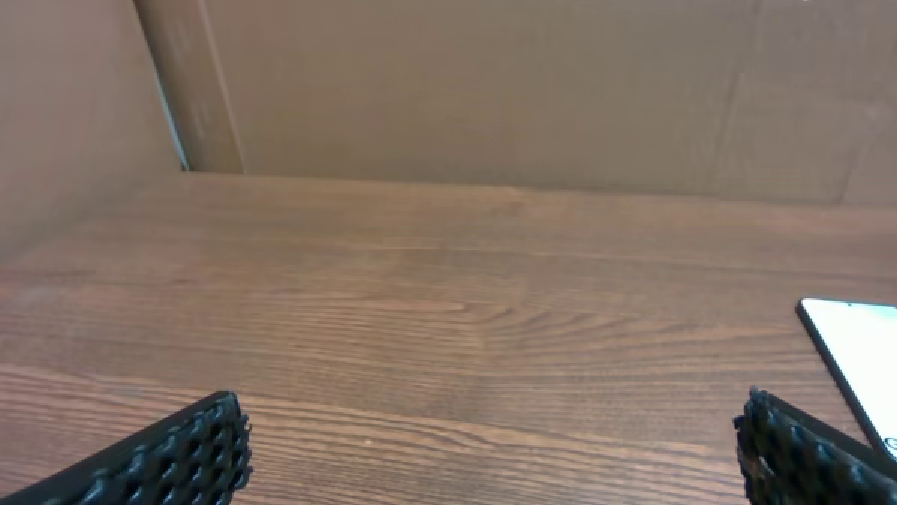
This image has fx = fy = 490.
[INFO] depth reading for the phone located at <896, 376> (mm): 318
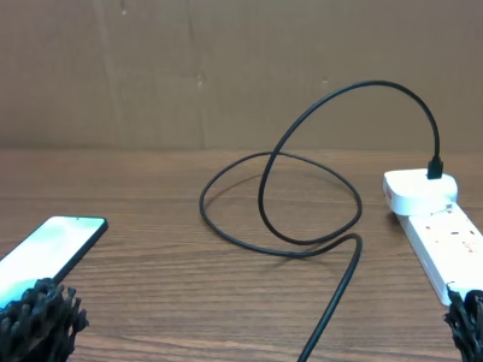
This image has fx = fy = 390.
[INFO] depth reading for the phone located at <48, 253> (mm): 396
